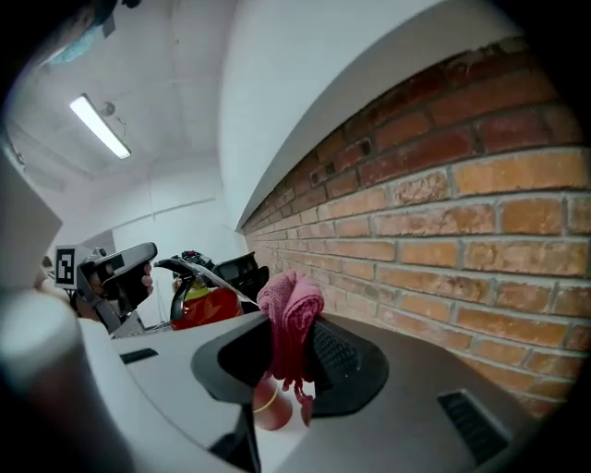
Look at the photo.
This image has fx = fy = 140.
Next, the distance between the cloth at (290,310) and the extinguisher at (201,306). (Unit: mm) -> 177 mm
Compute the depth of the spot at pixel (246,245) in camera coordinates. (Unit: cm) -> 273.9 cm
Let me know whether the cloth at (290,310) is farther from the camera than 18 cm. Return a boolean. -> false
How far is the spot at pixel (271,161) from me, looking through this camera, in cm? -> 34.7 cm
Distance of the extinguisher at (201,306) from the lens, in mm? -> 186 mm
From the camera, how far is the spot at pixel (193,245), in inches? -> 88.7 in
